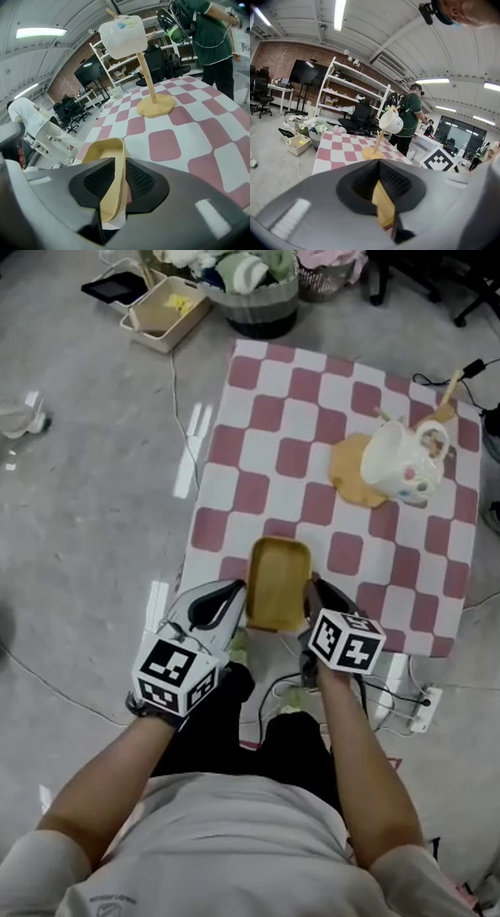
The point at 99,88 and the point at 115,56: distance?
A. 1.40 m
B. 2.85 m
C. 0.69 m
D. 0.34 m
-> B.
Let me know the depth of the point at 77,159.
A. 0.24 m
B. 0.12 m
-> A.
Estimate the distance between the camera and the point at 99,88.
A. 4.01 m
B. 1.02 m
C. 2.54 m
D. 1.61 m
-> C.
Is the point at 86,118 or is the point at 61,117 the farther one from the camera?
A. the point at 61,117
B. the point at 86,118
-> B.
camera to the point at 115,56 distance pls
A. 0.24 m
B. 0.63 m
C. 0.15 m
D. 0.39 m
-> C.
